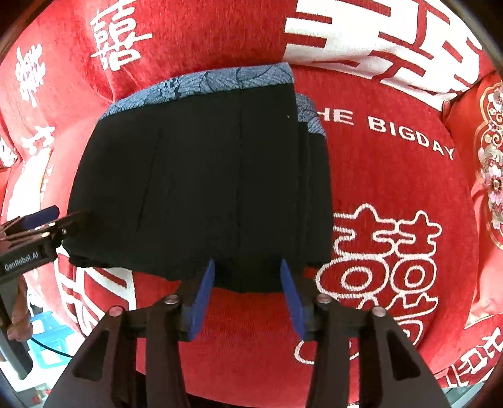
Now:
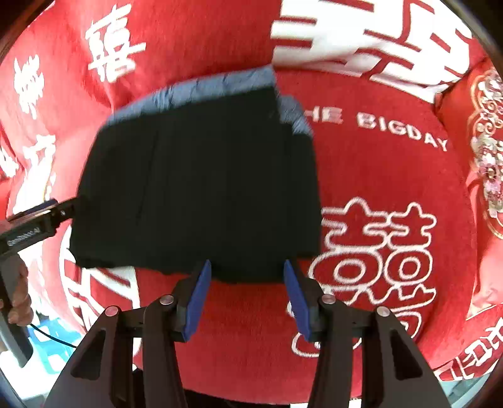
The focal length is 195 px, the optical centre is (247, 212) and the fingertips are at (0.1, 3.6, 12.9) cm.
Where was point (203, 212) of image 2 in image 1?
[210, 214]
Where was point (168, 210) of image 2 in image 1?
[171, 210]
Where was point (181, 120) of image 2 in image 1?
[188, 113]
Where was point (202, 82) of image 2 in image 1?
[212, 74]
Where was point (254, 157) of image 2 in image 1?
[267, 156]
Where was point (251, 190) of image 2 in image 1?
[263, 192]
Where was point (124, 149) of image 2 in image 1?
[124, 142]
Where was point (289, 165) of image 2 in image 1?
[303, 168]
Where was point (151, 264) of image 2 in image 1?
[150, 268]
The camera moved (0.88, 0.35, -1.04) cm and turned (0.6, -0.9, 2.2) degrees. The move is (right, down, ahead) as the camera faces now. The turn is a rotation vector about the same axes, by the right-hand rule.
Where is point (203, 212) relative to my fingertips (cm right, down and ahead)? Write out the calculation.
Match in image 1: (210, 214)
Lens distortion: small
Without the rotation = (210, 214) rotated by (-0.6, 0.9, -2.2) degrees = (213, 217)
Shift in x = 213 − 203 = 10 px
Pixels from centre = 213 − 247 = -34 px
Depth = (focal length × move right − pixels from centre × move ahead) ÷ shift = (195 × 0.88 − (-34) × (-1.04)) ÷ 10 = (171.6 − 35.36) ÷ 10 = 136.24 ÷ 10 = 13.6 cm
Right of the camera = (x − centre x) × depth ÷ focal length = (203 − 247) × 13.6 ÷ 195 = -3.1 cm
Down from the camera = (y − centre y) × depth ÷ focal length = (212 − 212) × 13.6 ÷ 195 = 0.0 cm
Offset = (right, down, depth) − fingertips = (-3.1, 0.0, 13.6) − (0.1, 3.6, 12.9) = (-3.2, -3.6, 0.7) cm
Between the fingers? no
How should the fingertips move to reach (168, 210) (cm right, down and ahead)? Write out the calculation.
Match in image 1: (171, 210)
Lens distortion: small
Without the rotation = (171, 210) rotated by (-0.6, 0.9, -2.2) degrees = (175, 215)
Shift in x = 175 − 168 = 7 px, too small to triangulate
Depth by eye ≈ 14.2 cm
Right of the camera ≈ -6.2 cm
Down from the camera ≈ -0.2 cm
Offset = (right, down, depth) − fingertips = (-6.2, -0.2, 14.2) − (0.1, 3.6, 12.9) = (-6.3, -3.8, 1.3) cm
Between the fingers? no
